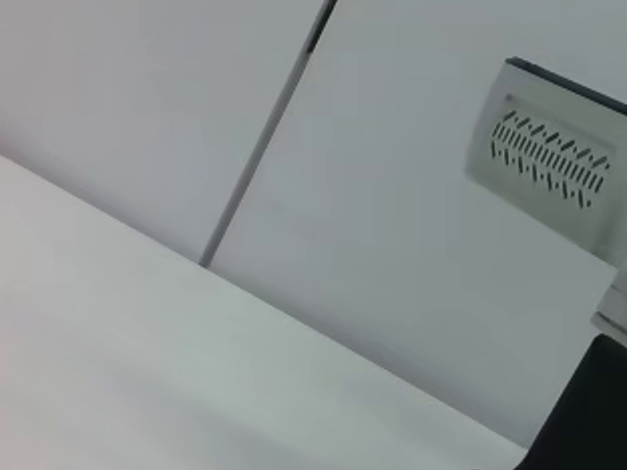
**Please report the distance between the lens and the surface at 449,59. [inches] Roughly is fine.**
~29 inches

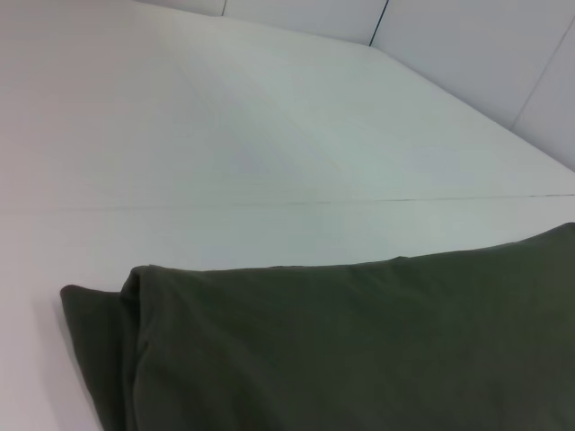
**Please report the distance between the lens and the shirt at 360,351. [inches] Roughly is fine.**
~13 inches

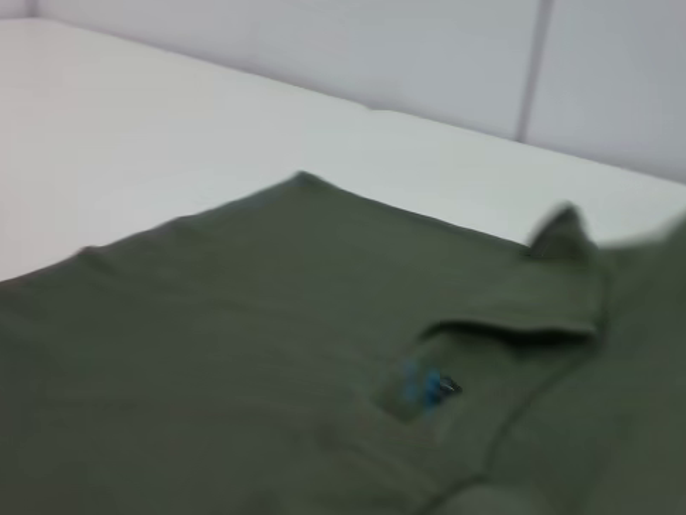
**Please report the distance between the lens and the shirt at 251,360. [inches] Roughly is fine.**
~18 inches

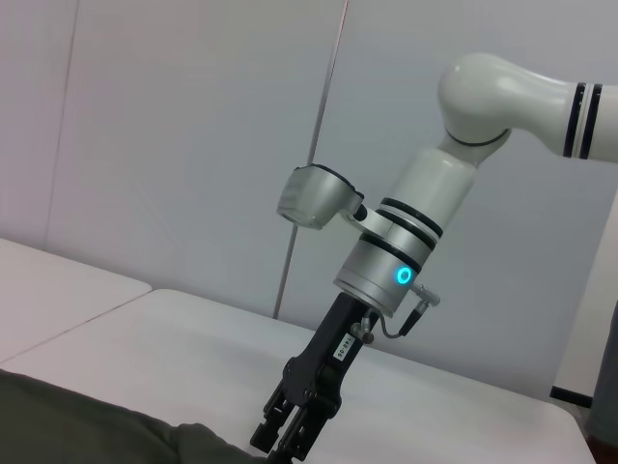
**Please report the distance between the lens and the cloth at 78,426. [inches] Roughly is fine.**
~18 inches

